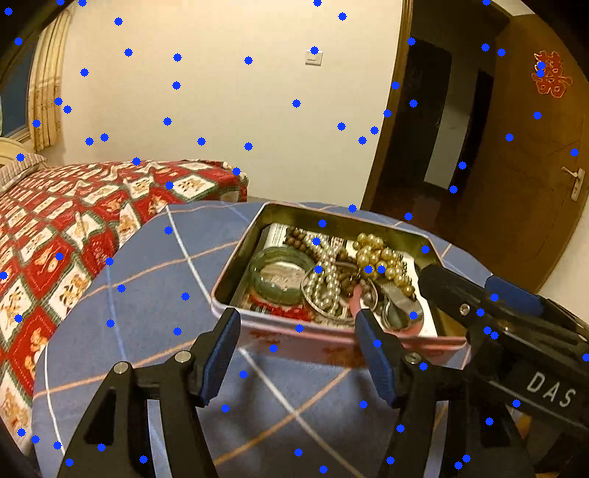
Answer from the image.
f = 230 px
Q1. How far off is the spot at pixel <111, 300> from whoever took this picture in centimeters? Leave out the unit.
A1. 15

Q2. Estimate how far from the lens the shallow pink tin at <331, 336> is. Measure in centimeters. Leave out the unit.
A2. 13

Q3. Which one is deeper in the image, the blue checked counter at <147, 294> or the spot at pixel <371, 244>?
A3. spot at pixel <371, 244>

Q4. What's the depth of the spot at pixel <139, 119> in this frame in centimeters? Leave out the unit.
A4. 114

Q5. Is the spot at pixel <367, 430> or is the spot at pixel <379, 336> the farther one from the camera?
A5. spot at pixel <367, 430>

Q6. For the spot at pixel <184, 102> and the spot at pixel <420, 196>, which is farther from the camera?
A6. spot at pixel <420, 196>

